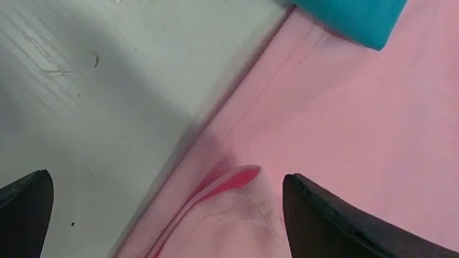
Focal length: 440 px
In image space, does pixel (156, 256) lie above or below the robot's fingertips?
below
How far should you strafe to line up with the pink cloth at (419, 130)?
right by 0.150 metres
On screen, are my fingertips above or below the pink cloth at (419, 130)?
below
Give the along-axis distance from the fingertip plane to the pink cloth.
0.089 metres
